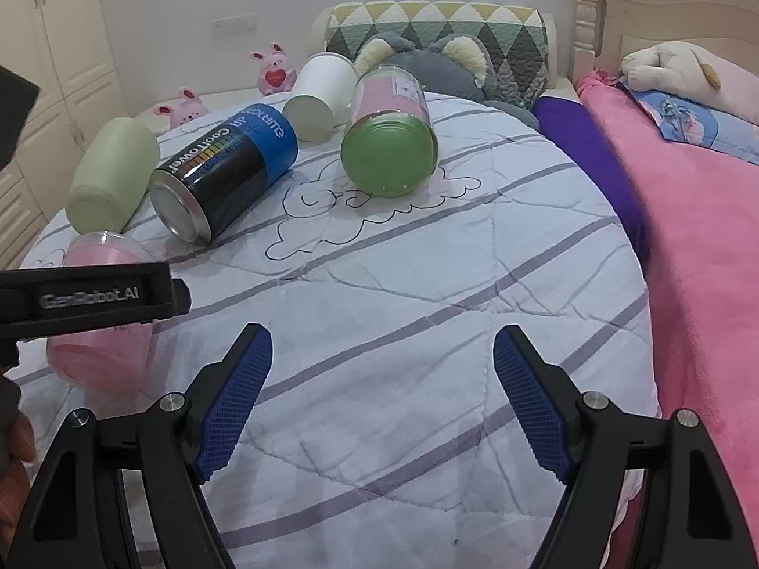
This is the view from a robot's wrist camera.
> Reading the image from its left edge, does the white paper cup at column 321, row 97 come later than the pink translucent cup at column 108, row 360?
yes
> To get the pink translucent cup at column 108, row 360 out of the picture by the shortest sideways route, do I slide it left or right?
left
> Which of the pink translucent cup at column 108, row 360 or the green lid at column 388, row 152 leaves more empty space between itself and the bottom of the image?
the green lid
